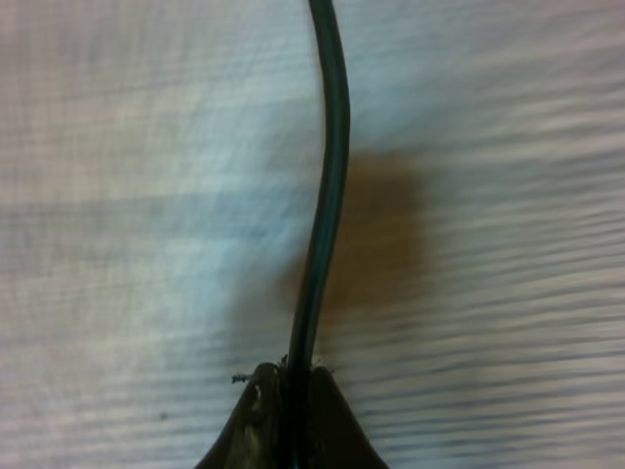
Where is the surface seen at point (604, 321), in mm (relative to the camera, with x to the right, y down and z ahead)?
(76, 22, 110)

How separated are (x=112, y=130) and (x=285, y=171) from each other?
0.048 metres

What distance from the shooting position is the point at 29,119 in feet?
0.373

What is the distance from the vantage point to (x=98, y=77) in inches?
4.36

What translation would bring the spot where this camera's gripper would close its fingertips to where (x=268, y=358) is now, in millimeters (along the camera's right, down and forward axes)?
(-10, 0, 23)

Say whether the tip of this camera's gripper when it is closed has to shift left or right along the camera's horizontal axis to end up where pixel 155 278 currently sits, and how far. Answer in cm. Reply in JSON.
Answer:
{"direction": "left", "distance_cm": 4.2}

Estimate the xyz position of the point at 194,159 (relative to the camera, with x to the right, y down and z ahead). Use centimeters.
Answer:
(-3.1, -2.0, 11.2)

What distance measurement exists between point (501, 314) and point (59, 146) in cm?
12.8

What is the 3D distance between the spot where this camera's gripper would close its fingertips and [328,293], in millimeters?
27

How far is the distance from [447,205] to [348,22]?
0.052 metres

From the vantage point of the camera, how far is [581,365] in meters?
0.112

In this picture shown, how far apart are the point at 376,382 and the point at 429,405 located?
0.051 feet

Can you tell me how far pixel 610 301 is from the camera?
11.0 centimetres

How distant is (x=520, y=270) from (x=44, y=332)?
0.440ft

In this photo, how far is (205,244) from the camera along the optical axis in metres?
0.115

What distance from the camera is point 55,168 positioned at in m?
0.115

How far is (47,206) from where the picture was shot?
0.116 metres

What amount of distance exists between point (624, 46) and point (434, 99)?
0.046m

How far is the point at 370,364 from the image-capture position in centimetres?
11.6

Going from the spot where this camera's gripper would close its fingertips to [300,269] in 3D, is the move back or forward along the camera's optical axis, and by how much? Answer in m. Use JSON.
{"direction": "forward", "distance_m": 0.019}

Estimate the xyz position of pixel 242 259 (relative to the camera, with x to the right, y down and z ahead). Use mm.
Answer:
(-19, 7, 115)

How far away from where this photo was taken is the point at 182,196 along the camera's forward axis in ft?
0.372
